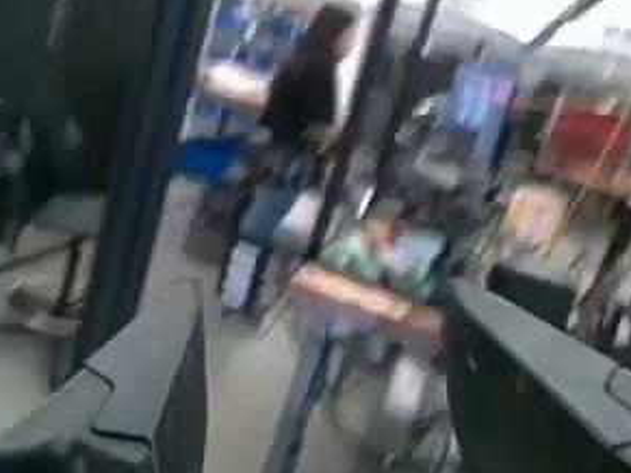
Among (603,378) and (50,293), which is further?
(50,293)

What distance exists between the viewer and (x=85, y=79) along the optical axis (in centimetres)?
336.9

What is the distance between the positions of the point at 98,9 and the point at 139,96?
3166 mm

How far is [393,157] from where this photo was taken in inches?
113.99

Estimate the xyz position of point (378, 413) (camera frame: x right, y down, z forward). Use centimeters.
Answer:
(22.2, 64.5, 263.7)

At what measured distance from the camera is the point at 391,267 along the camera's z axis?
207.3cm

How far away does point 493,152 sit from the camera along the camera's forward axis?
3254mm

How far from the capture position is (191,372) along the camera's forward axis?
0.087 metres

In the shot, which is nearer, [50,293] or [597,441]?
[597,441]

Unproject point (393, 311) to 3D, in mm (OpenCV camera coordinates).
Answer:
(194, 189, 1833)

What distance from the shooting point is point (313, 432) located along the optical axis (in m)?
2.359

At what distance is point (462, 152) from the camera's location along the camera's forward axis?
3265 millimetres

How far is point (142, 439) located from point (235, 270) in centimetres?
192.6

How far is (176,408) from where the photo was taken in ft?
0.257

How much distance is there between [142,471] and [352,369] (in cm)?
293.8

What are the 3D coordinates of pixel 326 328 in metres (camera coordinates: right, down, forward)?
(0.023, 0.235, 1.837)

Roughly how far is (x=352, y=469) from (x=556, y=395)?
7.403 feet

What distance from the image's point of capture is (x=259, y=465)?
2.424 meters

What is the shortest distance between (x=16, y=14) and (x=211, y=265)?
1.821 metres

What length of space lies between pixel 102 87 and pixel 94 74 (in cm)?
9.1
